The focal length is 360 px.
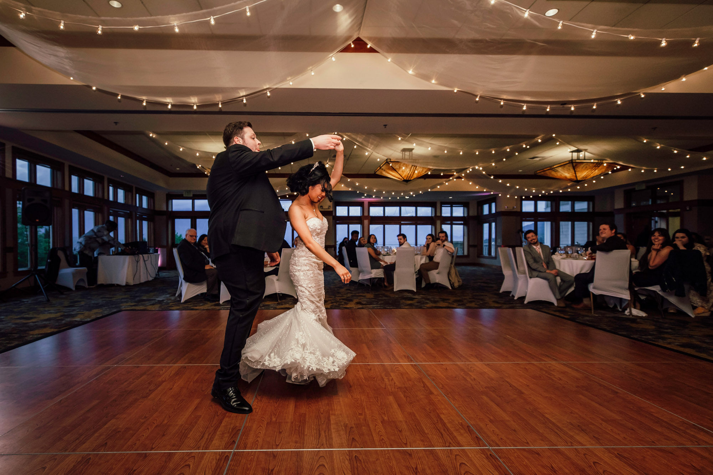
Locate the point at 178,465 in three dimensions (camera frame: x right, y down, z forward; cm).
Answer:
(-72, 92, 147)

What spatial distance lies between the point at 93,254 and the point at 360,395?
887 cm

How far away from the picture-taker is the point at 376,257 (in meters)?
7.63

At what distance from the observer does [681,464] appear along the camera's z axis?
4.91ft

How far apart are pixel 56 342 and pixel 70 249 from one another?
22.4ft

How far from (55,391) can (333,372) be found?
173 cm

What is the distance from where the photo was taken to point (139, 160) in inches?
414

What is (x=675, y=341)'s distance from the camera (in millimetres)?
3488

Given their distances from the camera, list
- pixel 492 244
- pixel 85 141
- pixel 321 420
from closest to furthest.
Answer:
pixel 321 420, pixel 85 141, pixel 492 244

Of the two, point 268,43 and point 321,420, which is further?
point 268,43

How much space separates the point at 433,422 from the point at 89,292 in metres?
7.91

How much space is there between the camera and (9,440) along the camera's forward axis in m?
1.67

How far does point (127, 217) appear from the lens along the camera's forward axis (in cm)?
1188

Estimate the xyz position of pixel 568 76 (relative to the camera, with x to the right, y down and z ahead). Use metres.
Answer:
(1.94, -1.47, 3.33)

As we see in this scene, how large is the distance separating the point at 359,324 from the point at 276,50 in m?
2.91

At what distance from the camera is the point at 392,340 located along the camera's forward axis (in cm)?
347

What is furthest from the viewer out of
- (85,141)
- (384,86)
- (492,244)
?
(492,244)

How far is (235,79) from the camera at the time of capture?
3418 millimetres

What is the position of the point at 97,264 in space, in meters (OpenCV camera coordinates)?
(-5.98, 0.63, 8.41)

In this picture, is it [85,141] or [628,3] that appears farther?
[85,141]

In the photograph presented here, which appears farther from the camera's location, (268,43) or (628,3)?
(628,3)

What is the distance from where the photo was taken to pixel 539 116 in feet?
18.7

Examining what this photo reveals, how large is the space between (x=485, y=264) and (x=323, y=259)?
15.2m
